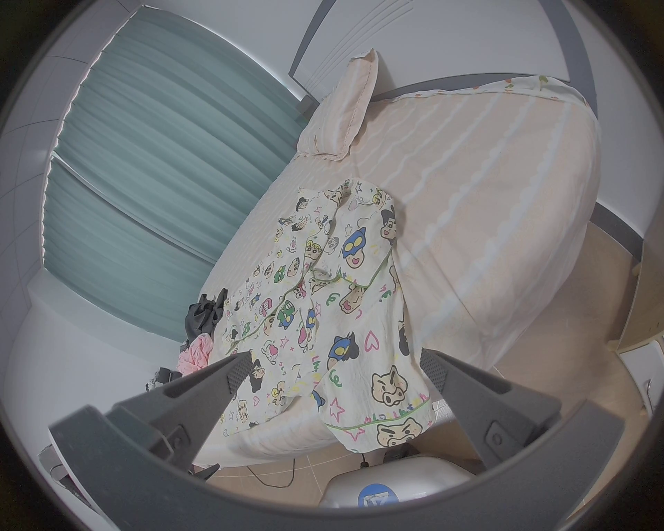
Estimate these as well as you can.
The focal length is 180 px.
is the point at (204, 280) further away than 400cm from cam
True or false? False
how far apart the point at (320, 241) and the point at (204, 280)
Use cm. 202.7cm
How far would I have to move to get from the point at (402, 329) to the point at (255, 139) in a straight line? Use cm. 176.7cm
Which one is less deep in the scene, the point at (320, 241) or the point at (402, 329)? The point at (402, 329)
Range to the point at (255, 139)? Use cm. 128.6cm
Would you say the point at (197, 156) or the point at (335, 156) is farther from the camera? The point at (197, 156)
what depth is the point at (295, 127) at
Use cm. 137.6cm
